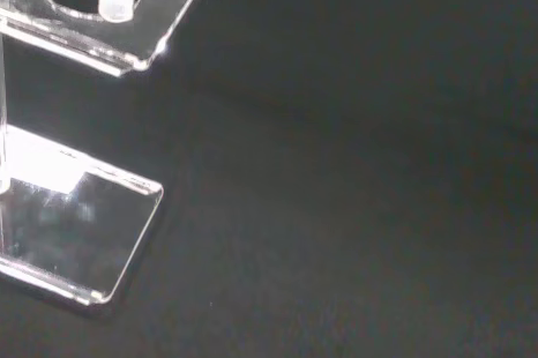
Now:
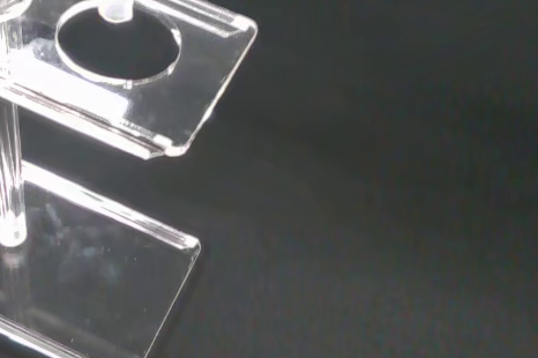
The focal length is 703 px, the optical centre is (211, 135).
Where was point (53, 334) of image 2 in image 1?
[38, 264]
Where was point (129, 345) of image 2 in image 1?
[105, 271]
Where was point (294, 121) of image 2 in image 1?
[243, 88]
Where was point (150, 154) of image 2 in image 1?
[121, 71]
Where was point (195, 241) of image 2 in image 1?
[158, 187]
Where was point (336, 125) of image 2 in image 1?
[279, 90]
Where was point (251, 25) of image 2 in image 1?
out of view
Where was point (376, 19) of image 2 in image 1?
[313, 1]
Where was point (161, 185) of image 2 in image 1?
[126, 142]
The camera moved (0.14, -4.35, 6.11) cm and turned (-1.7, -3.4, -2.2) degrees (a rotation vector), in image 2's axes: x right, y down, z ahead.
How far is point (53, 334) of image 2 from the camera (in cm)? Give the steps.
Same point in image 1: (38, 264)
Lens distortion: small
With the camera's turn undone = (38, 264) rotated by (1.7, 3.4, 2.2) degrees = (78, 235)
Disparity in y = 235 − 334 = -99 px
Pixels from centre = 235 − 135 = 100 px
Depth = (focal length × move down − pixels from centre × move ahead) ÷ disparity = (703 × (-4.35) − 100 × 6.11) ÷ (-99) = (-3058.05 − 611) ÷ (-99) = -3669.05 ÷ (-99) = 37.1 cm
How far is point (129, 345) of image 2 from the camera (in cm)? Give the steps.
Same point in image 1: (105, 271)
Lens distortion: small
With the camera's turn undone = (105, 271) rotated by (1.7, 3.4, 2.2) degrees = (143, 245)
Disparity in y = 245 − 345 = -100 px
Pixels from centre = 245 − 135 = 110 px
Depth = (focal length × move down − pixels from centre × move ahead) ÷ disparity = (703 × (-4.35) − 110 × 6.11) ÷ (-100) = (-3058.05 − 672.1) ÷ (-100) = -3730.15 ÷ (-100) = 37.3 cm
